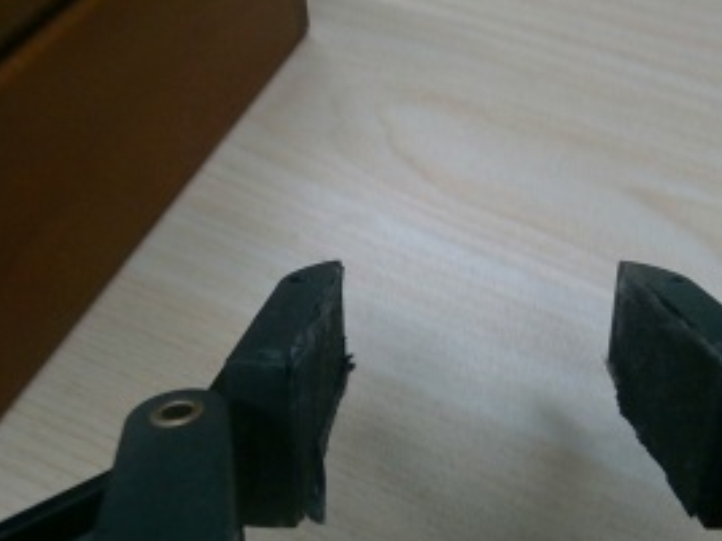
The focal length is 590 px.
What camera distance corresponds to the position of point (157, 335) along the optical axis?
0.13 metres

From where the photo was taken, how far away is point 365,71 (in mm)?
168

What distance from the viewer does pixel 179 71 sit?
13.2cm

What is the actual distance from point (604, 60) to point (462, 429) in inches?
4.70

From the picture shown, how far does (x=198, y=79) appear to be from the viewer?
5.44 inches

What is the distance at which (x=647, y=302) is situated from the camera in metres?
0.08

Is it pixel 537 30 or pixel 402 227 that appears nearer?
pixel 402 227

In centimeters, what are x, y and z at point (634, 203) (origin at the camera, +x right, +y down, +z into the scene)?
(6.9, -1.7, 14.0)

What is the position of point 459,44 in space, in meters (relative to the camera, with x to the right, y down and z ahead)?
(0.030, -0.068, 0.173)

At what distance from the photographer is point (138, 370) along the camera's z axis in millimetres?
126

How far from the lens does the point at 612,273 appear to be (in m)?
0.13

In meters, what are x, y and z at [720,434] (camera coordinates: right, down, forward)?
(0.042, 0.019, 0.064)

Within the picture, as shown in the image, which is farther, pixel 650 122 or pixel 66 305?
pixel 650 122

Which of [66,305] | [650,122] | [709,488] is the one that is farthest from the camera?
[650,122]

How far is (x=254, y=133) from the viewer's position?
0.16 m

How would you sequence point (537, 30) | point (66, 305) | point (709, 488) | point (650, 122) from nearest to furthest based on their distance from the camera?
point (709, 488) < point (66, 305) < point (650, 122) < point (537, 30)

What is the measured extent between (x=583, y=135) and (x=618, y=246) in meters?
0.04

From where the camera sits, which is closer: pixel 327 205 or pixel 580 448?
pixel 580 448

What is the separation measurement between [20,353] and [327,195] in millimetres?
72

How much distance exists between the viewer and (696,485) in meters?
0.07

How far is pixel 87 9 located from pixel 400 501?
10.3 cm

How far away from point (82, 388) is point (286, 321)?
6.8cm

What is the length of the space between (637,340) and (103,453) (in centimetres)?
9.9
